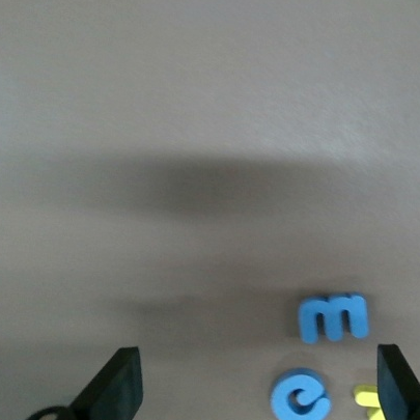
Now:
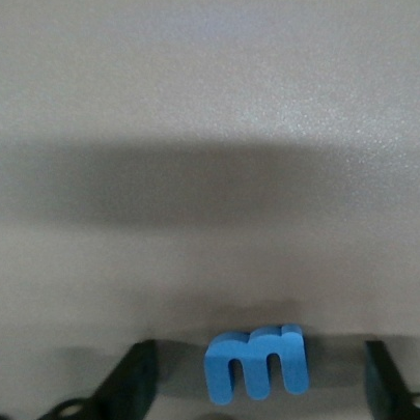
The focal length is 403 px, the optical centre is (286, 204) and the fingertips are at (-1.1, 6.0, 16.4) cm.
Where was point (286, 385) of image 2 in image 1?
[353, 331]
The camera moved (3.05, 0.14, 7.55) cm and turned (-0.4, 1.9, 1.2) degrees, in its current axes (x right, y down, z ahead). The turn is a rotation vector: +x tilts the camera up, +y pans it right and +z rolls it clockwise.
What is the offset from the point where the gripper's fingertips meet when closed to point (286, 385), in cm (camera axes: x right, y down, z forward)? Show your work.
Same point in image 1: (353, 331)
Lens distortion: small
Without the rotation = (353, 331) rotated by (0.4, -1.9, -1.2) degrees = (342, 326)
Disparity in y = 326 - 385 = -59 px
Pixels from centre = 326 - 204 = 122 px
Depth = (focal length * move down - pixels from centre * move ahead) / disparity = (403 * 0.14 - 122 * 7.55) / (-59) = (56.42 - 921.1) / (-59) = -864.68 / (-59) = 14.7 cm
Right of the camera = (x - centre x) * depth / focal length = (286 - 286) * 14.7 / 403 = 0.0 cm
Down from the camera = (y - centre y) * depth / focal length = (385 - 204) * 14.7 / 403 = 6.6 cm
From the fingertips = (right, down, depth) - fingertips = (0.0, 6.6, 14.7) - (-1.1, 6.0, 16.4) = (1.1, 0.6, -1.7) cm
Would closing now pinch that exact spot? yes
